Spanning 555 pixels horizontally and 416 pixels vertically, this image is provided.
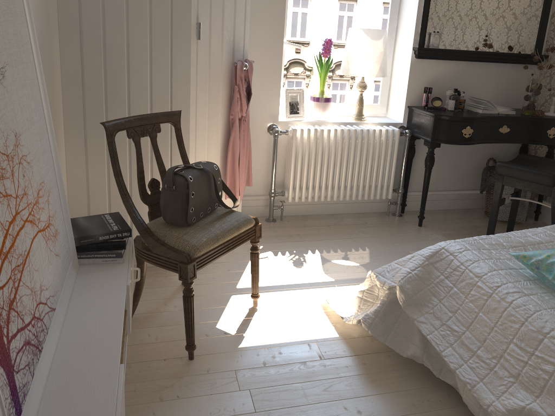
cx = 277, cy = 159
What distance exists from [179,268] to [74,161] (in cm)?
96

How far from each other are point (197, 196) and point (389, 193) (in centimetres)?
189

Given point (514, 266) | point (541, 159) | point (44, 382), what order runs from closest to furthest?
1. point (44, 382)
2. point (514, 266)
3. point (541, 159)

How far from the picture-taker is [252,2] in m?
3.04

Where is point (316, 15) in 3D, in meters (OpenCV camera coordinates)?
(0.28, -1.03, 3.42)

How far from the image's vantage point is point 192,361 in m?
1.90

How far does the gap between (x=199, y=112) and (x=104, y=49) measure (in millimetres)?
558

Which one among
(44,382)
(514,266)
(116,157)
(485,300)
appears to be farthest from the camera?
(116,157)

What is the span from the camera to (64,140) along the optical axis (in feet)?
7.70

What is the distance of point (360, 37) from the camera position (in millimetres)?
3262

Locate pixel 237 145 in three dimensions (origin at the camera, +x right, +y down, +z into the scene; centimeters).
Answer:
(-23, -8, 275)

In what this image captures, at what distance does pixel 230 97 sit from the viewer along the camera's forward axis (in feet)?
9.03

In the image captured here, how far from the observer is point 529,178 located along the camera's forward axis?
2.85 meters

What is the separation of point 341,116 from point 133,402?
2517 millimetres

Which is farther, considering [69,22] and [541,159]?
[541,159]

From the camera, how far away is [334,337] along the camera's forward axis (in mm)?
2105

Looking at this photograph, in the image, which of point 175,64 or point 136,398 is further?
point 175,64

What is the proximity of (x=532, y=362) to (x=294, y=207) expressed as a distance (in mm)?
2168

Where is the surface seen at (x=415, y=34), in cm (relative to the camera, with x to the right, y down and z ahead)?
(97, -88, 337)

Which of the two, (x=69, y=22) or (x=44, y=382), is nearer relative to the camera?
(x=44, y=382)

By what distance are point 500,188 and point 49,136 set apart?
2.60m

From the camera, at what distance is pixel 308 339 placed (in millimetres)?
2083

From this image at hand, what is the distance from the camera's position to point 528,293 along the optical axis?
5.18ft
